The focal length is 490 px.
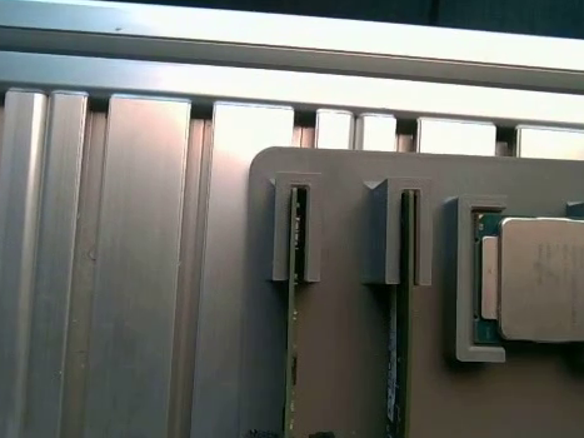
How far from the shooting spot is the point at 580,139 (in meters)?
0.202

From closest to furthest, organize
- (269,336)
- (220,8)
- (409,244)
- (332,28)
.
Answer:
(409,244), (269,336), (332,28), (220,8)

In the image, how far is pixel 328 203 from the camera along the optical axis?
185 mm

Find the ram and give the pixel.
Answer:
(292, 323)

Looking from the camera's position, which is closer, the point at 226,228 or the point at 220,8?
the point at 226,228

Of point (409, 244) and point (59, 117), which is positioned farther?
point (59, 117)

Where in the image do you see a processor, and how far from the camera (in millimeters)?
[550,280], 171 millimeters

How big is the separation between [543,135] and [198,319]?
15.3 centimetres

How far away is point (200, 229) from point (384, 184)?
7.1cm

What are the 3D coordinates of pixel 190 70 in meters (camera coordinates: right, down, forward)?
(-0.040, -0.058, 0.195)

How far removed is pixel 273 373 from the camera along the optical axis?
17.8 cm

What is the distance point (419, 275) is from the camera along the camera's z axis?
15.9 cm

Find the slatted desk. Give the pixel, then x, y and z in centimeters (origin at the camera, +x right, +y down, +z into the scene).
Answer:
(60, 323), at (-8.7, 3.9, 17.8)

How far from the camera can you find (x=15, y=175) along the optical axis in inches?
7.24

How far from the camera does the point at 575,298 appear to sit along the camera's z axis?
171 millimetres

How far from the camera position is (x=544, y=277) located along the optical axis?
0.171 metres

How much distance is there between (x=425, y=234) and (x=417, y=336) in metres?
0.042

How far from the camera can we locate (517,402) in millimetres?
179

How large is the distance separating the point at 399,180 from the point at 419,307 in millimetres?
49

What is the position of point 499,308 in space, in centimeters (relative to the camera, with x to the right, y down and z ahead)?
(7.1, 3.1, 17.0)
